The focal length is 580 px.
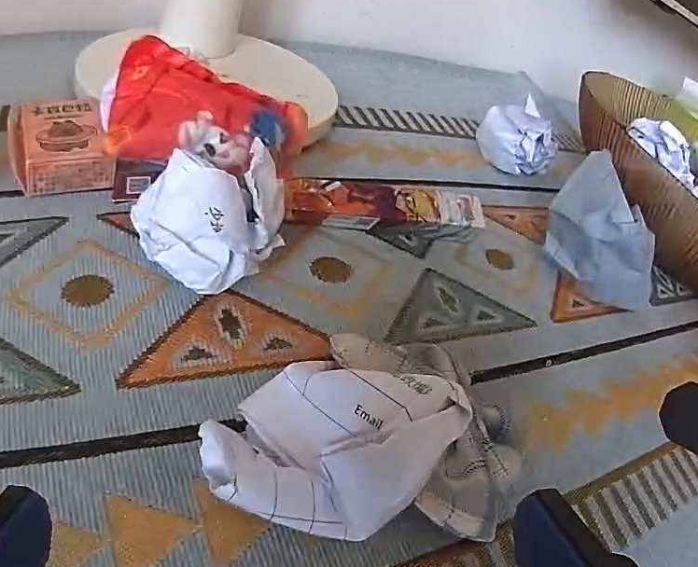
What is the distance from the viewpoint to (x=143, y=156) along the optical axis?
0.627 feet

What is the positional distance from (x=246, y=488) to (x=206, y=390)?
5.1 cm

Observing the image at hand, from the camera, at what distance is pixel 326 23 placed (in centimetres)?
43.2

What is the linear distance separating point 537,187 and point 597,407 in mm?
187

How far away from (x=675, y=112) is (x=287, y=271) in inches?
17.30

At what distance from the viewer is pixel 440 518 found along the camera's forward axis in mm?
149

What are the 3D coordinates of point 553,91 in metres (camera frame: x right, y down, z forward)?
(0.229, -0.212, 0.581)

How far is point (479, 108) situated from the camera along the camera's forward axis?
44.9 cm

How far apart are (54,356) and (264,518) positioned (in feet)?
0.29

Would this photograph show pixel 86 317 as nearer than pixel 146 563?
No

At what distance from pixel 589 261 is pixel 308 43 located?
0.938ft

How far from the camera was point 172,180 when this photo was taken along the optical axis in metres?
0.19

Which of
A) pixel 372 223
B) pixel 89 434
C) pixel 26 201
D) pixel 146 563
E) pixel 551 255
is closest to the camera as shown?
pixel 146 563

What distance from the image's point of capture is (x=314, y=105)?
320 millimetres

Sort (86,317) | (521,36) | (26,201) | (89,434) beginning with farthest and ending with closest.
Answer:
(521,36) > (26,201) > (86,317) > (89,434)

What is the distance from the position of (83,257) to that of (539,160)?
298 mm

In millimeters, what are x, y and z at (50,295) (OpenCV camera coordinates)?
(-105, 3, 184)

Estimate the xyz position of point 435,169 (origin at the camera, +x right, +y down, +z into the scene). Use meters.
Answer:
(0.053, -0.070, 0.343)

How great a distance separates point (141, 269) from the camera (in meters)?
0.21

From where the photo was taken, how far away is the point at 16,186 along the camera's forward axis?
0.22 m

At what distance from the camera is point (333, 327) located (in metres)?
0.22

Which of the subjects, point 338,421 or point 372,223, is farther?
point 372,223

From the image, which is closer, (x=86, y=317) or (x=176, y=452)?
(x=176, y=452)
